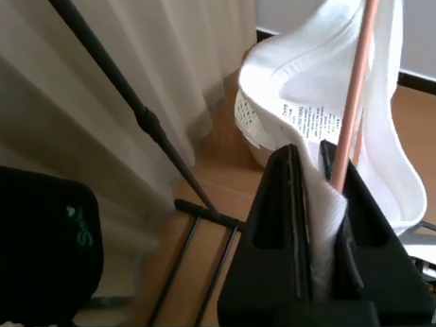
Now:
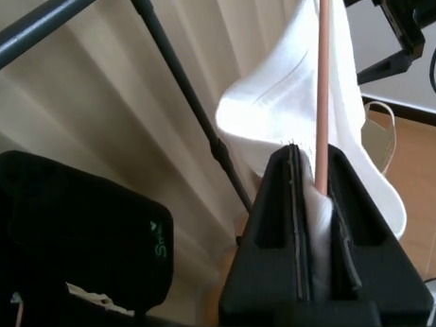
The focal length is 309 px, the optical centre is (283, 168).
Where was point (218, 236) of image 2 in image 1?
[154, 203]
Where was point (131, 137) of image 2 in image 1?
[23, 103]
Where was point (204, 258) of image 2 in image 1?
[140, 227]
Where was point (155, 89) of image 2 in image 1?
[49, 36]
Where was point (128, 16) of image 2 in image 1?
out of view
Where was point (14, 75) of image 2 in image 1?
out of view
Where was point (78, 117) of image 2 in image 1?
out of view
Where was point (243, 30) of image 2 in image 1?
out of view
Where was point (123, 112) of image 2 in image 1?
[3, 70]
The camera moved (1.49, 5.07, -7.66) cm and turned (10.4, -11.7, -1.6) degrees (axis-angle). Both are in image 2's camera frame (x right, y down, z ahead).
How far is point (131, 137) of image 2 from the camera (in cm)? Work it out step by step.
Match in image 1: (23, 103)
Lens distortion: small
With the camera's turn undone = (23, 103) rotated by (-10.4, 11.7, 1.6) degrees = (121, 159)
Parallax in y = 159 - 137 = 22 px
Pixels from centre = 159 - 168 = -9 px
Depth = (focal length × move down - pixels from centre × move ahead) / parallax = (309 × 5.07 - (-9) × (-7.66)) / 22 = (1566.63 - 68.94) / 22 = 1497.69 / 22 = 68.1 cm
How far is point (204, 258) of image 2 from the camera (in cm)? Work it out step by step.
Match in image 1: (140, 227)
Lens distortion: small
With the camera's turn undone = (140, 227) rotated by (-10.4, 11.7, 1.6) degrees = (204, 278)
Parallax in y = 278 - 258 = 20 px
Pixels from centre = 278 - 168 = 110 px
Depth = (focal length × move down - pixels from centre × move ahead) / parallax = (309 × 5.07 - 110 × (-7.66)) / 20 = (1566.63 - (-842.6)) / 20 = 2409.23 / 20 = 120.5 cm
